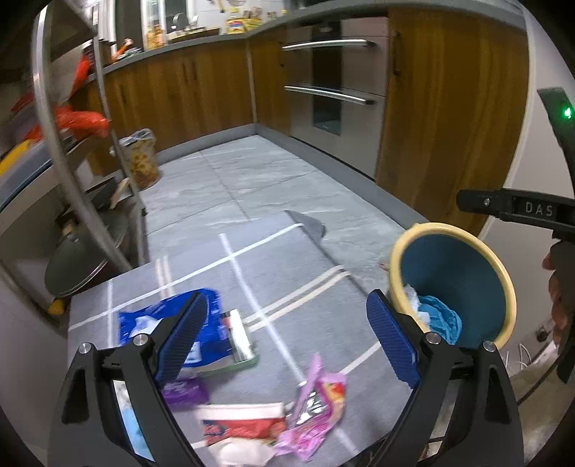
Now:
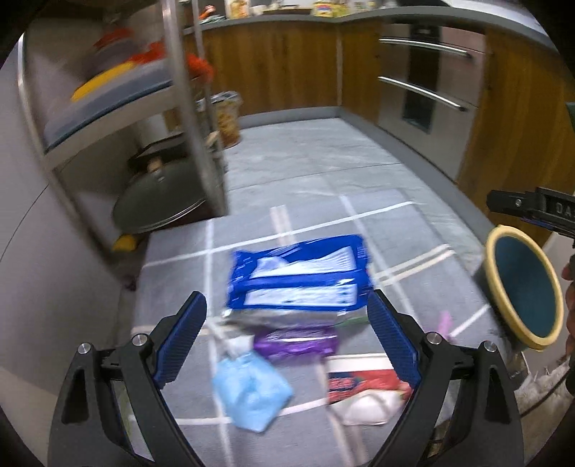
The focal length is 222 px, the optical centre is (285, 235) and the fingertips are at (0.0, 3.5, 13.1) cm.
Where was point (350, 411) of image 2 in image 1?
[223, 454]
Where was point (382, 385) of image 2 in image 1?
[247, 433]
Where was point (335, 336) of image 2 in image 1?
[196, 387]
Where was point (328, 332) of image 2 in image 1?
[192, 383]
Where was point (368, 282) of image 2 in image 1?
[220, 336]
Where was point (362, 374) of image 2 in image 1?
[225, 422]
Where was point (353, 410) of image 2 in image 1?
[225, 453]
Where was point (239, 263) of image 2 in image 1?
[123, 323]
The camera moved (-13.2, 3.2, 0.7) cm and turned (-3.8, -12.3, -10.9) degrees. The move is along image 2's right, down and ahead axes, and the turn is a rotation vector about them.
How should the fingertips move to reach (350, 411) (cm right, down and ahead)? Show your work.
In image 1: (223, 454)
Lens distortion: too large to triangulate
Depth by eye ≈ 15.1 cm
Right of the camera ≈ 6.1 cm
Down from the camera ≈ 16.4 cm
Offset = (right, down, depth) − fingertips = (6.1, 16.4, 15.1) − (0.0, 3.5, 13.1) = (6.1, 12.9, 2.0) cm
Between the fingers? no
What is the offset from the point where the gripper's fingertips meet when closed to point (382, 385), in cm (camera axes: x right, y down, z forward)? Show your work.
In image 1: (247, 433)
Lens distortion: too large to triangulate
Depth by eye ≈ 16.2 cm
Right of the camera ≈ 9.4 cm
Down from the camera ≈ 14.5 cm
Offset = (right, down, depth) − fingertips = (9.4, 14.5, 16.2) − (0.0, 3.5, 13.1) = (9.4, 11.0, 3.1) cm
Between the fingers? no
